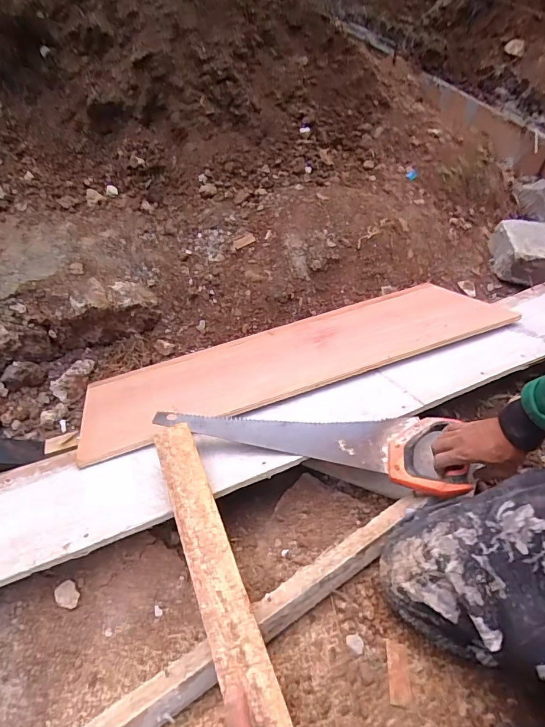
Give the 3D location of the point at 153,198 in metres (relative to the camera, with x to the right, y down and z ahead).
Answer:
(-0.331, -0.459, 1.147)

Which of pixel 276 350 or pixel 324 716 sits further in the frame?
pixel 276 350

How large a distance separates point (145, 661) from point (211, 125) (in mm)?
1296

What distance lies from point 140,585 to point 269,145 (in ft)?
4.220

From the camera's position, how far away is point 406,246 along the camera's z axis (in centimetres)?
119.9

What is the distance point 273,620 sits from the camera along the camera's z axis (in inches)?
20.73

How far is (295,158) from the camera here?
53.00 inches

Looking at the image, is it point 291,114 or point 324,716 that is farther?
point 291,114

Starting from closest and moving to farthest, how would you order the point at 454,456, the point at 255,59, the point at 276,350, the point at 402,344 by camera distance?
the point at 454,456 < the point at 402,344 < the point at 276,350 < the point at 255,59

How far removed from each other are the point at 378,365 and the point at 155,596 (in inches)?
21.79

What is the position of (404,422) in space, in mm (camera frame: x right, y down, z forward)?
(226, 101, 701)

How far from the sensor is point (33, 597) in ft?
1.893

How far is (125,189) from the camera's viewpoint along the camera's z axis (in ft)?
3.829

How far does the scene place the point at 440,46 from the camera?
2.116 m

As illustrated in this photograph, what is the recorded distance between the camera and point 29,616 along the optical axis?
563 millimetres

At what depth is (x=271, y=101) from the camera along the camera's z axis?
1.344 meters

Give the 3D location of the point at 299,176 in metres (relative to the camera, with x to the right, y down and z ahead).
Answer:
(0.086, -0.598, 1.313)

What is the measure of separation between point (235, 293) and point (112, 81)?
68.5 cm

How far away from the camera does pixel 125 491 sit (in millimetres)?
643

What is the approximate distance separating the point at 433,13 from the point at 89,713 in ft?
9.940

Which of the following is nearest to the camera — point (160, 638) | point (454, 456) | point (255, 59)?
point (160, 638)

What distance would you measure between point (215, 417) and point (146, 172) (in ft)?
2.769

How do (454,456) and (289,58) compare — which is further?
(289,58)
